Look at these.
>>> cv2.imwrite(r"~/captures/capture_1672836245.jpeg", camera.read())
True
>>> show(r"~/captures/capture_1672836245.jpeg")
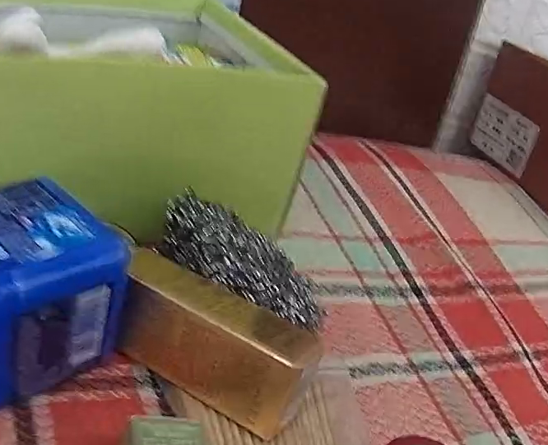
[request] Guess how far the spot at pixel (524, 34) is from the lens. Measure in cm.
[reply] 55.1 centimetres
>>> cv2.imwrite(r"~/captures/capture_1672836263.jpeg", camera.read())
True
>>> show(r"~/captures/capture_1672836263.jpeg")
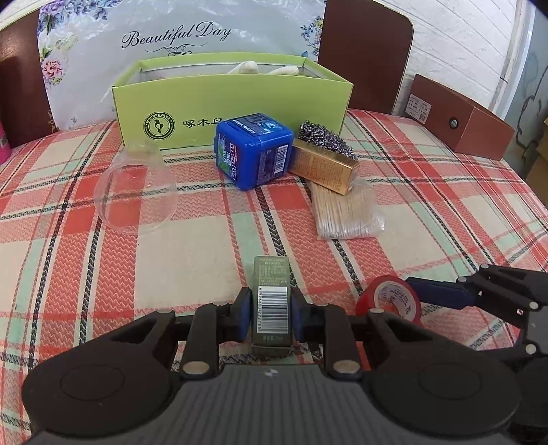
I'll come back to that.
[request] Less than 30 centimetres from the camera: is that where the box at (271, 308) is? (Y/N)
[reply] Y
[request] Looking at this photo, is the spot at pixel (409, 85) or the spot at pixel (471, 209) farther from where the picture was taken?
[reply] the spot at pixel (409, 85)
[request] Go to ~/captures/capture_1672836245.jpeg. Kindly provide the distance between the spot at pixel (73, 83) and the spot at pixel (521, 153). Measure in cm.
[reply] 41.6 centimetres
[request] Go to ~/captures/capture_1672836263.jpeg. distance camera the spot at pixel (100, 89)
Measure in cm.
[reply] 30.5 centimetres
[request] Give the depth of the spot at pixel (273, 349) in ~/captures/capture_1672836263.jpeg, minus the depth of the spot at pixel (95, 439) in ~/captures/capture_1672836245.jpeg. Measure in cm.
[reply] -6.3 centimetres
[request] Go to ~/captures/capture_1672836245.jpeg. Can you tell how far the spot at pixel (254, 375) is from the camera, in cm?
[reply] 19.5 centimetres
